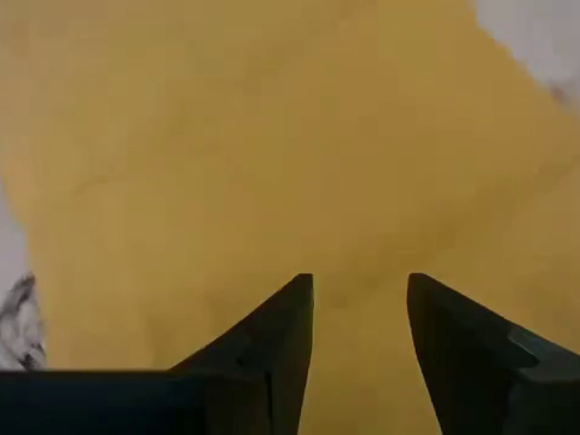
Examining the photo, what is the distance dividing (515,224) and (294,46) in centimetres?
12.1

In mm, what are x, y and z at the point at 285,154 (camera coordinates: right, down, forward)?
(-1, -28, 172)

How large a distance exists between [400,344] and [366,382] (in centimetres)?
1.9

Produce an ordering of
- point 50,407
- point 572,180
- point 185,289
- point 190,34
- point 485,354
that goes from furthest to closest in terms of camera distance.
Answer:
1. point 190,34
2. point 185,289
3. point 572,180
4. point 485,354
5. point 50,407

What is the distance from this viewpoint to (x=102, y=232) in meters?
0.19

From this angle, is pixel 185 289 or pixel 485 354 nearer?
pixel 485 354

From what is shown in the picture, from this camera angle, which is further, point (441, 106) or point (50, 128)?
point (50, 128)

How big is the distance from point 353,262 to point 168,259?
0.08 meters

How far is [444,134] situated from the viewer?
15.2cm

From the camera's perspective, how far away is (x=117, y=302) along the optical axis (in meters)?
0.18

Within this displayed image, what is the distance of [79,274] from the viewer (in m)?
0.19

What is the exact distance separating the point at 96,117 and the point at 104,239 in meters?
0.06

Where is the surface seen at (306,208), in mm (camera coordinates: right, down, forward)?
(7, -4, 164)

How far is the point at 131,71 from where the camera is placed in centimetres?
20.4

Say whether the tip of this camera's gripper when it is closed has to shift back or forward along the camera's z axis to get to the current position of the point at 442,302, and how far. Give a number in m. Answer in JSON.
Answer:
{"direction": "back", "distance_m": 0.027}

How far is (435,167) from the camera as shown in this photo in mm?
151

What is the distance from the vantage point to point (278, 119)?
0.577ft

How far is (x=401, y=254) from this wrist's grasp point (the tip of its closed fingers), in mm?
48

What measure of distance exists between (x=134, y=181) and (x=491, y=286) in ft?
0.53

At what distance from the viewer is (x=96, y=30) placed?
0.708 ft

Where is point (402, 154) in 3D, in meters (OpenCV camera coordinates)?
(0.046, -0.026, 0.156)

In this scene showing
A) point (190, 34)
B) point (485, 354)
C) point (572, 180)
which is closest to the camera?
point (485, 354)

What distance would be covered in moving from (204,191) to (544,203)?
0.14 metres

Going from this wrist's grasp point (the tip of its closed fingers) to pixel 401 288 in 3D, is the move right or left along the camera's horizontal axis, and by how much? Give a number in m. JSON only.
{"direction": "right", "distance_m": 0.023}

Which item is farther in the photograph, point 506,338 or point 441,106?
point 441,106

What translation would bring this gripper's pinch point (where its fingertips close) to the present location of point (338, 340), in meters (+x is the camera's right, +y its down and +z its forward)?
(0.000, 0.028, 0.043)

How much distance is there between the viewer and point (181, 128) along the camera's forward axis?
0.19 metres
